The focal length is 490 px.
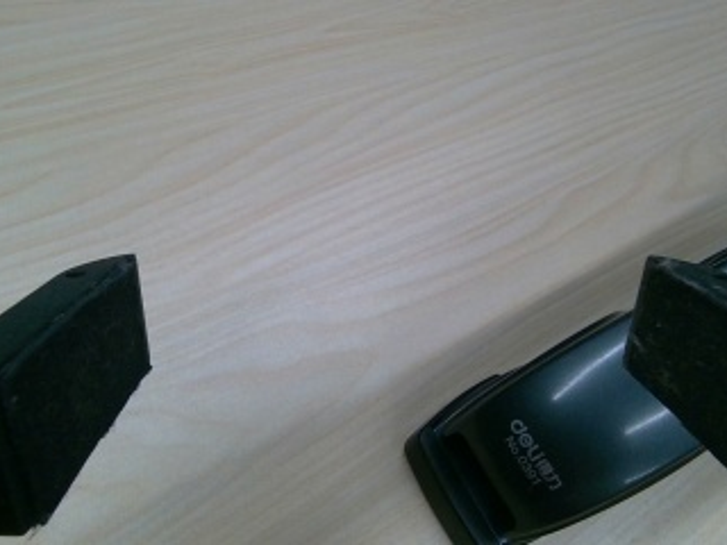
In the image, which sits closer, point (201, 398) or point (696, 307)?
point (696, 307)

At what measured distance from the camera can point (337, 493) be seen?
0.17m

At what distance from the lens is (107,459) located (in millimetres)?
162

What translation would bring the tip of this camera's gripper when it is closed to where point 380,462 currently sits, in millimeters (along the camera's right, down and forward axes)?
(-1, 67, 66)

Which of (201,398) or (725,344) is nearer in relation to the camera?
(725,344)

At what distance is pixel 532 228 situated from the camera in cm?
24.9

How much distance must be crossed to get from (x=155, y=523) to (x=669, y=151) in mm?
329

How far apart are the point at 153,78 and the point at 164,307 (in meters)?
0.14

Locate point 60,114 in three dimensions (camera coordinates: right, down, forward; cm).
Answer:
(-14.6, -7.6, 23.2)

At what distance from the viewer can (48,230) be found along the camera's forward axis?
0.20 metres

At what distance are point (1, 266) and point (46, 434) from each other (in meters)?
0.16

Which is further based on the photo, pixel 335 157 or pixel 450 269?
pixel 335 157

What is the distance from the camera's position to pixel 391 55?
30.0 centimetres

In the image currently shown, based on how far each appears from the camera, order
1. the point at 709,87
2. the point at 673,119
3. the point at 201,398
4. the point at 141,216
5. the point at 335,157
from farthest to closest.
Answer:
the point at 709,87 > the point at 673,119 > the point at 335,157 > the point at 141,216 > the point at 201,398

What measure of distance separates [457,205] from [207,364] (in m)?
0.14

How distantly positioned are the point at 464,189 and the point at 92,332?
0.21m

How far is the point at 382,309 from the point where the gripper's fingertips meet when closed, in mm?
99

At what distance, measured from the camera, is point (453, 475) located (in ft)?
0.55

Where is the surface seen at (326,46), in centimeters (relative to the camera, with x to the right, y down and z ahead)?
(-2.3, -13.5, 29.3)

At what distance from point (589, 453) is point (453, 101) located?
0.21 metres

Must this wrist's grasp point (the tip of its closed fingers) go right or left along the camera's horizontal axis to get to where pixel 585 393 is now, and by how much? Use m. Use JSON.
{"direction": "right", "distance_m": 0.064}

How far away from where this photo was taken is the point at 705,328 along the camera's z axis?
3.07 inches

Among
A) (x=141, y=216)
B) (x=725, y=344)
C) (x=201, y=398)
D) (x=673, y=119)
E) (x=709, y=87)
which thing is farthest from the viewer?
(x=709, y=87)

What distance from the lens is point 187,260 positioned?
205mm

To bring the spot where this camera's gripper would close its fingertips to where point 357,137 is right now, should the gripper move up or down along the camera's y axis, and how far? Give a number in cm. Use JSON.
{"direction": "up", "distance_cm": 7.3}

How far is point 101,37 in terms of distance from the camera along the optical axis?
263 mm

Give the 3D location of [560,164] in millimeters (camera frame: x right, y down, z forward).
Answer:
(109, -60, 276)
